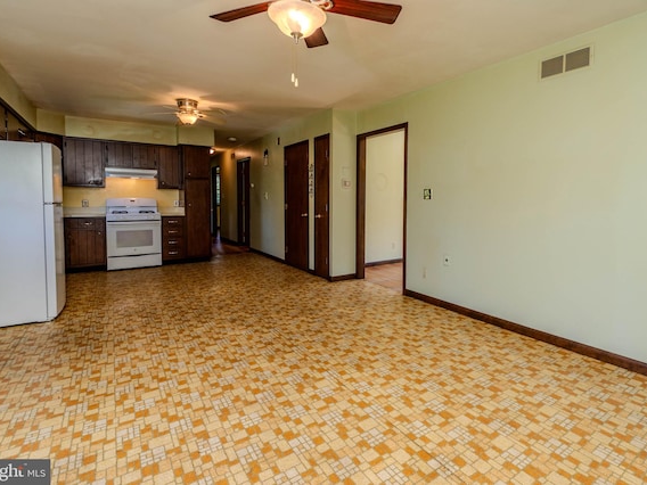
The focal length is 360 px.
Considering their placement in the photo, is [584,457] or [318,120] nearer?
[584,457]

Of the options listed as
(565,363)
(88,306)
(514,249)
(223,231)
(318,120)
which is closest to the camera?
(565,363)

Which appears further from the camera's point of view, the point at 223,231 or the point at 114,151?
the point at 223,231

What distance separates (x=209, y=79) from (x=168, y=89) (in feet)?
2.46

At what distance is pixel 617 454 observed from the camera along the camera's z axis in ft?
5.66

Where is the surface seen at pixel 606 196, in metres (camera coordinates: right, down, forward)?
(2.22, -0.36, 2.74)

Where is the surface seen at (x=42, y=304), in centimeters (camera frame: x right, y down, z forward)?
(-283, 63, 372)

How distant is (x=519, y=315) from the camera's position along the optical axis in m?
3.40

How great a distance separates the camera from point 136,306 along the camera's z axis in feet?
14.0

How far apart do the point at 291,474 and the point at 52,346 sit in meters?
2.62

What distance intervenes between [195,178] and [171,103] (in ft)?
7.11

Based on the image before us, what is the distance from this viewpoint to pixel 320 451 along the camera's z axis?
179cm

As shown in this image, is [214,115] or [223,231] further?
[223,231]

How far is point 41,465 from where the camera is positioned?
5.68ft

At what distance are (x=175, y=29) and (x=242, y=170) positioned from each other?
6212mm

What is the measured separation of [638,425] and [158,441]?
8.60 feet

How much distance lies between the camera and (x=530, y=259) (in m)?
3.29

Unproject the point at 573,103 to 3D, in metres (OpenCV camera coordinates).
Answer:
(2.07, -1.16, 2.90)

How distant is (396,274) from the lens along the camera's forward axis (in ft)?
20.1

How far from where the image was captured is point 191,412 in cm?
213

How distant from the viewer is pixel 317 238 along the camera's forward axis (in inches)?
235

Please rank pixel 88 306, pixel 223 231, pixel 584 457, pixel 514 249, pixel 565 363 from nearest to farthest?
pixel 584 457, pixel 565 363, pixel 514 249, pixel 88 306, pixel 223 231

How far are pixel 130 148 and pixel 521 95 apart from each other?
632cm
